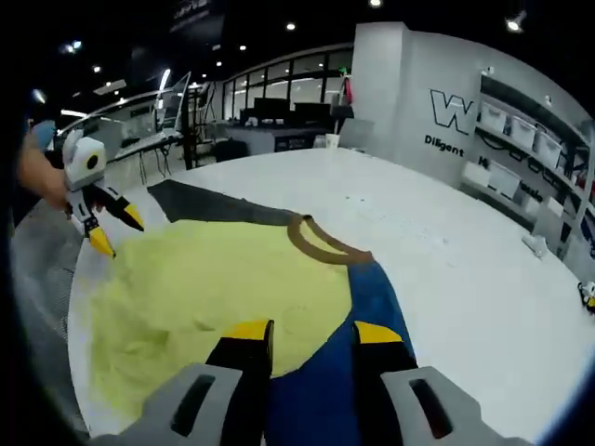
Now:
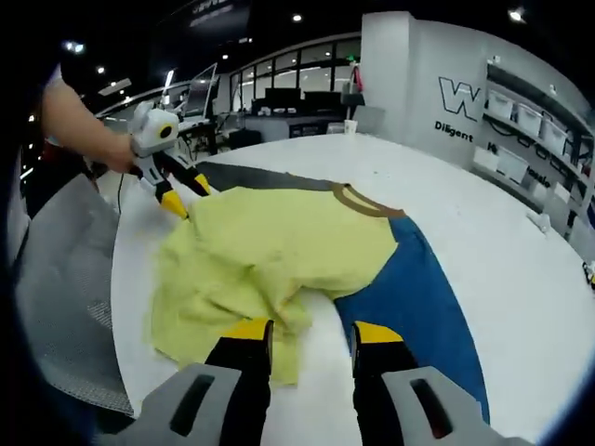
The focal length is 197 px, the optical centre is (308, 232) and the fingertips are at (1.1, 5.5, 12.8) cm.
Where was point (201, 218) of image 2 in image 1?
[133, 263]
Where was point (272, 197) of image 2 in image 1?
[217, 234]
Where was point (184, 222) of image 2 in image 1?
[115, 263]
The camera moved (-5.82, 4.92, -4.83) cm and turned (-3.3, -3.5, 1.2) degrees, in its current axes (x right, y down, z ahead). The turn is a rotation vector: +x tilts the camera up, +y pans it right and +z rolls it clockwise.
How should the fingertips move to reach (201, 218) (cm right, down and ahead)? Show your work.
Match in image 1: (133, 263)
Lens distortion: too large to triangulate
Estimated depth ~ 22.8 cm
Right of the camera ~ -13.8 cm
Down from the camera ~ -1.8 cm
From the fingertips = (right, down, depth) - fingertips = (-13.8, -1.8, 22.8) - (1.1, 5.5, 12.8) = (-14.9, -7.3, 10.0) cm
Would closing now pinch that exact spot? no
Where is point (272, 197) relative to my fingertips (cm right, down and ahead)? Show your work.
Match in image 1: (217, 234)
Lens distortion: too large to triangulate
Estimated depth ~ 33.3 cm
Right of the camera ~ -6.1 cm
Down from the camera ~ -6.1 cm
From the fingertips = (right, down, depth) - fingertips = (-6.1, -6.1, 33.3) - (1.1, 5.5, 12.8) = (-7.2, -11.6, 20.5) cm
Would closing now pinch that exact spot? no
